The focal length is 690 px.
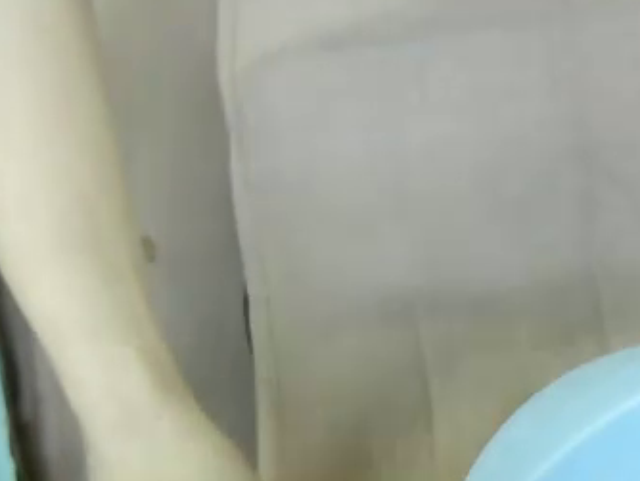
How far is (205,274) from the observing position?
393 millimetres

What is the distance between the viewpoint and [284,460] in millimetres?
377

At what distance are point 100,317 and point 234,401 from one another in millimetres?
179

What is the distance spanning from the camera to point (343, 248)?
1.257 feet

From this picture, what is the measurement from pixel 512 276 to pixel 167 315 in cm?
19.6

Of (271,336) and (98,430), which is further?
(271,336)

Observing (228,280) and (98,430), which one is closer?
(98,430)

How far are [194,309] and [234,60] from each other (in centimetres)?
14.5

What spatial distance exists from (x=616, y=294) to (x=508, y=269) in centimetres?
6.3

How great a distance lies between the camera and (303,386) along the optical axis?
380mm

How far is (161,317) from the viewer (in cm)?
39.2

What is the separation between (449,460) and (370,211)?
144 mm

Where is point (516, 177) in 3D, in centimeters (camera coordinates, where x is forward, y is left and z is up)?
(37.7, -10.9, 3.7)

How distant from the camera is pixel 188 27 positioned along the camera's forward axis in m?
0.398

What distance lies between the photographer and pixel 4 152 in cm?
22.1

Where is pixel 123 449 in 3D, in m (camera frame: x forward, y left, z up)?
(0.224, 0.068, -0.069)

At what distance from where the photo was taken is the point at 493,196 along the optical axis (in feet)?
1.238

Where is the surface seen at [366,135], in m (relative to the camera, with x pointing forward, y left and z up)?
(0.385, -0.025, 0.059)

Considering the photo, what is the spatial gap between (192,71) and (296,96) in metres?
0.064

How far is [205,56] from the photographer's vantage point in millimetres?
397

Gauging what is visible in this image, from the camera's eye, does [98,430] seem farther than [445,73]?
No
